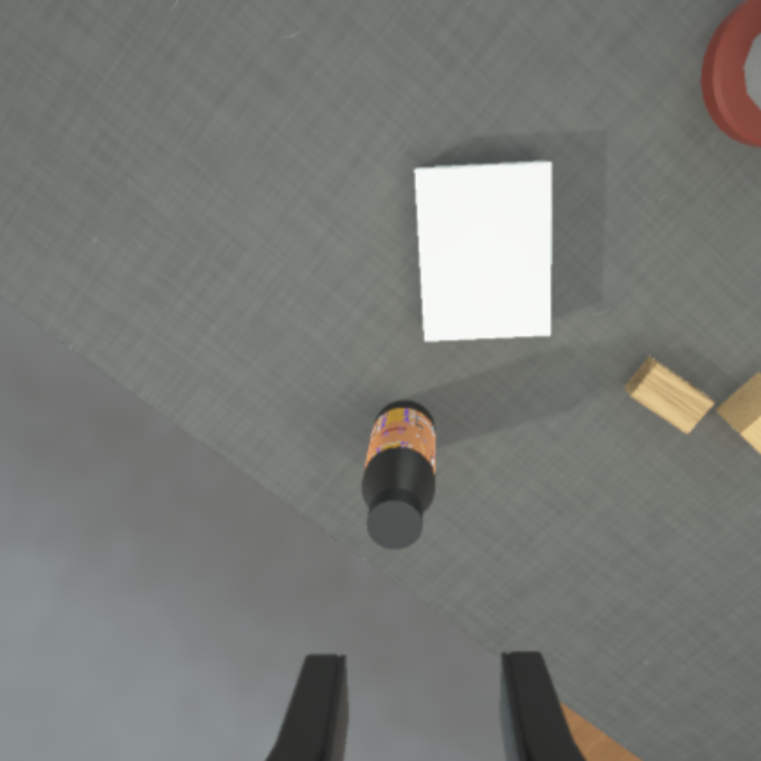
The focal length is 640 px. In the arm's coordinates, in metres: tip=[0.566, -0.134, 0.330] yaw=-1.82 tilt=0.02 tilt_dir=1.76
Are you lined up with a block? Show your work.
Block: at (668, 394)
Spot straight below the gripper: (430, 326)
Offset right in the image ≈ 0.160 m
Offset up in the image ≈ -0.051 m
Image right, in the arm's axes = (cos(yaw), sin(yaw)) = (cos(-1.82), sin(-1.82)) = (-0.247, -0.969)
Image up, in the arm's axes = (-sin(yaw), cos(yaw)) = (0.969, -0.247)
Move = offset right × image right + offset up × image up = 0.160 × (-0.247, -0.969) + (-0.051) × (0.969, -0.247) = (-0.089, -0.142) m
Goal = tip + move = (0.566, -0.134) + (-0.089, -0.142) = (0.477, -0.276) m
Length of the move = √((-0.089)² + (-0.142)²) = 0.168 m
Lined up (within 0.02 m)? 0.168 ≥ 0.02, so no
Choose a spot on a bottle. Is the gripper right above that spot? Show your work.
Bottle: at (400, 474)
Spot straight below the gripper: (430, 326)
Offset right in the image ≈ -0.016 m
Offset up in the image ≈ -0.067 m
Image right, in the arm's axes = (cos(yaw), sin(yaw)) = (cos(-1.82), sin(-1.82)) = (-0.247, -0.969)
Image up, in the arm's axes = (-sin(yaw), cos(yaw)) = (0.969, -0.247)
Move = offset right × image right + offset up × image up = -0.016 × (-0.247, -0.969) + (-0.067) × (0.969, -0.247) = (-0.061, 0.032) m
Goal = tip + move = (0.566, -0.134) + (-0.061, 0.032) = (0.505, -0.102) m
Length of the move = √((-0.061)² + 0.032²) = 0.069 m
Lined up (within 0.02 m)? 0.069 ≥ 0.02, so no
